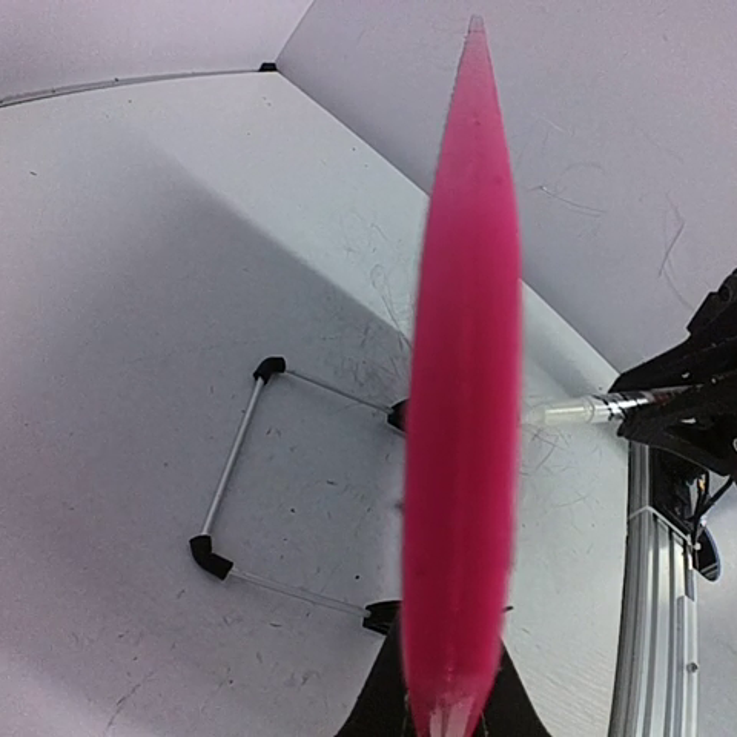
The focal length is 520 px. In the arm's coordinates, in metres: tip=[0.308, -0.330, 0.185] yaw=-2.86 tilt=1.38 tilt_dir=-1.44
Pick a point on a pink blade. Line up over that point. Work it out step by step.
Pink blade: pixel (462, 433)
Where the gripper would land: (218, 717)
Gap right in the picture: about -0.034 m, ignoring height (the point only appears right of the landing spot because of the viewpoint)
Gap up in the picture: about -0.003 m
Picture right, in the arm's axes = (cos(yaw), sin(yaw)) = (cos(-2.86), sin(-2.86)) = (-0.961, -0.278)
Picture up, in the arm's axes = (-sin(yaw), cos(yaw)) = (0.278, -0.961)
Move = gap right * picture right + gap up * picture up = -0.034 * (-0.961, -0.278) + (-0.003) * (0.278, -0.961) = (0.032, 0.012) m
New position = tip + move = (0.308, -0.330) + (0.032, 0.012) = (0.340, -0.318) m
Distance to move = sqrt(0.032^2 + 0.012^2) = 0.034 m
Already lined up (within 0.02 m)? 0.034 >= 0.02, so no
